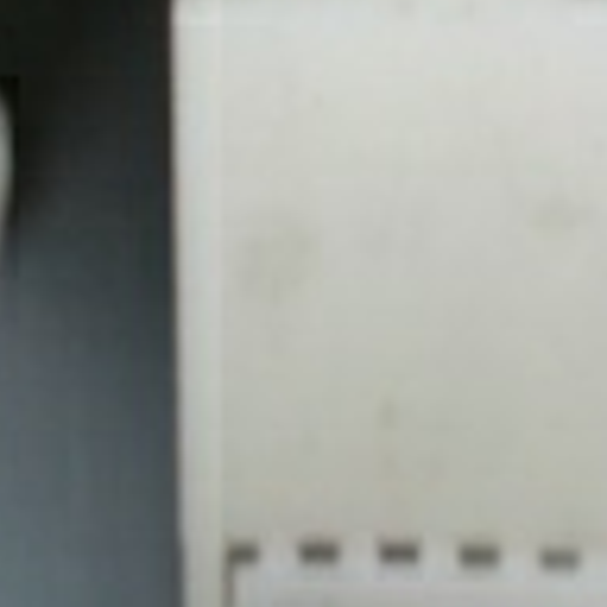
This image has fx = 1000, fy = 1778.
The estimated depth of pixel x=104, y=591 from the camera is 4.7in.
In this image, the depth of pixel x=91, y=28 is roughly 4.4in.
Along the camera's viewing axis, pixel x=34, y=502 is 4.6in out.
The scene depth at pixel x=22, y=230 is 4.5in.
